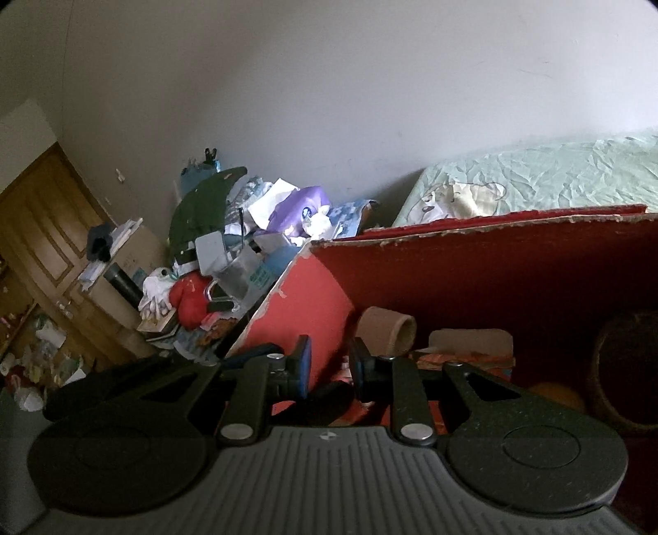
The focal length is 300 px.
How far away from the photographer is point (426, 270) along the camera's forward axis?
19.1 centimetres

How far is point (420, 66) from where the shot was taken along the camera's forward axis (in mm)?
415

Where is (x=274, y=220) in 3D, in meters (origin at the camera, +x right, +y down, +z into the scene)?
(-0.102, -0.089, 0.570)

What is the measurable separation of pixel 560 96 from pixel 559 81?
25mm

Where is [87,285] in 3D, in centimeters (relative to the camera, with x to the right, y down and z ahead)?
(-86.7, 6.4, 85.0)

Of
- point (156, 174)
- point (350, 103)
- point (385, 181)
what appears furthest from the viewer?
point (156, 174)

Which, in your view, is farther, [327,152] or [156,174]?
[156,174]

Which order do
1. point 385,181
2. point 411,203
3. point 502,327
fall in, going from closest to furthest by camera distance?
1. point 502,327
2. point 411,203
3. point 385,181

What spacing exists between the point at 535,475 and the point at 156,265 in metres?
1.24

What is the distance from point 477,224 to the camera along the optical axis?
152mm

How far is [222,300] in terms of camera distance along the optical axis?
523mm

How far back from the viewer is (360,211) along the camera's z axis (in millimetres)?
560

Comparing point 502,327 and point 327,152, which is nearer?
point 502,327

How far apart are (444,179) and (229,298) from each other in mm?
420

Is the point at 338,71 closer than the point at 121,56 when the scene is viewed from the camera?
Yes

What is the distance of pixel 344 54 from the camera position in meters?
0.46

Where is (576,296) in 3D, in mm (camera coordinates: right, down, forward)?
(154, 18, 143)

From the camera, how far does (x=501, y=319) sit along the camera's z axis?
19.0 cm

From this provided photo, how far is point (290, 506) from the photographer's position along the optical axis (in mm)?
37

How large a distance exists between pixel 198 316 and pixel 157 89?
29.11 inches

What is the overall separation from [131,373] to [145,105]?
1.08 meters

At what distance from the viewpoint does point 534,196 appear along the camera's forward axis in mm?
325

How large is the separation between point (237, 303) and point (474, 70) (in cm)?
55.9
